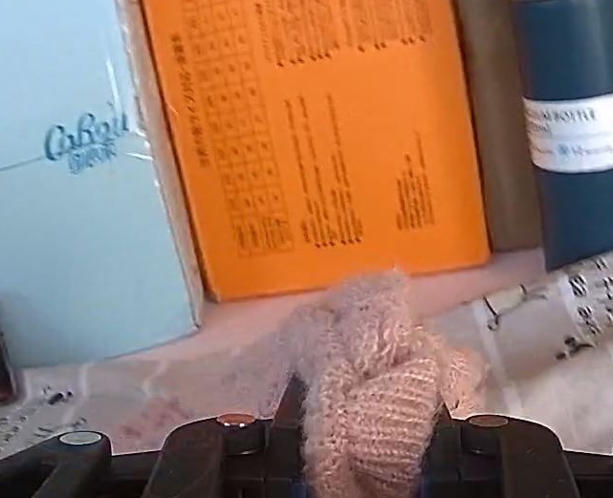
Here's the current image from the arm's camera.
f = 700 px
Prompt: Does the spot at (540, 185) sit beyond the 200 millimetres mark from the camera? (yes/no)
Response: Yes.

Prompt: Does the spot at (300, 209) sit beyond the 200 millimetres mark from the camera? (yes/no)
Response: Yes.

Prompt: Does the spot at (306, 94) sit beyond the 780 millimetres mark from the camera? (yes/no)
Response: No.

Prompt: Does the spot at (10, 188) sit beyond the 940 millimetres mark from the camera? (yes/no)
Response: No.

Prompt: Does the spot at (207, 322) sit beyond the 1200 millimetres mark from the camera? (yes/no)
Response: No.

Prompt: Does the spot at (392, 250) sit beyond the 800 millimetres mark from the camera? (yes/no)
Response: No.

